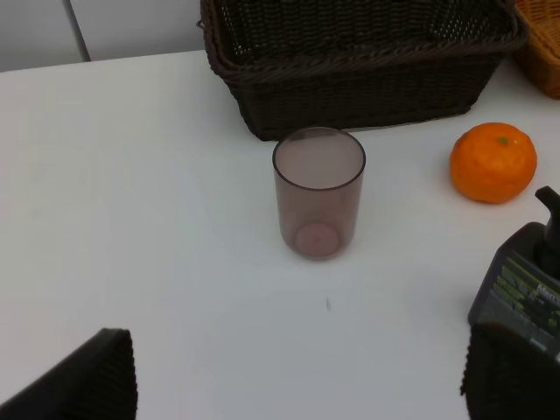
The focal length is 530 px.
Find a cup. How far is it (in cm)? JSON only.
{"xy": [318, 192], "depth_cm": 37.7}
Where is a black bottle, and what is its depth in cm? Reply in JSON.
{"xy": [525, 293], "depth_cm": 34.0}
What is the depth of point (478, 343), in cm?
10.9
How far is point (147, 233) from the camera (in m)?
0.48
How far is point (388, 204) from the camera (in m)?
0.50
